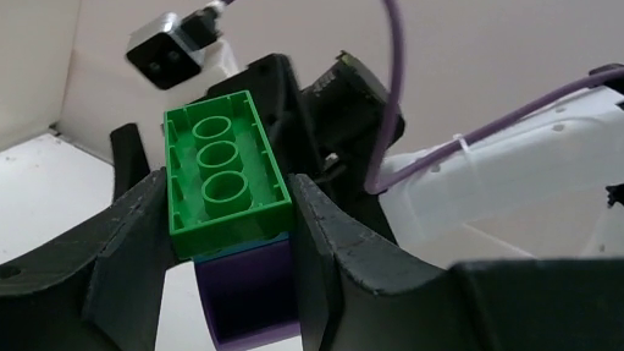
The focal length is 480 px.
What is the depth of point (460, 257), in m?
0.73
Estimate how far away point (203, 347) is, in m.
0.54
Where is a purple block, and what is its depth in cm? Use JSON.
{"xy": [247, 288], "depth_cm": 14.9}
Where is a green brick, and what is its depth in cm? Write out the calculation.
Pixel: (227, 191)
Opposite edges: (168, 186), (275, 160)
Span in the image = sqrt((275 - 168)**2 + (186 - 160)**2) = 110 px
Real span ~ 3.1 cm
Depth = focal length * real span / span in the image = 480 * 3.1 / 110 = 13.5 cm
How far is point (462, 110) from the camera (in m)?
0.67
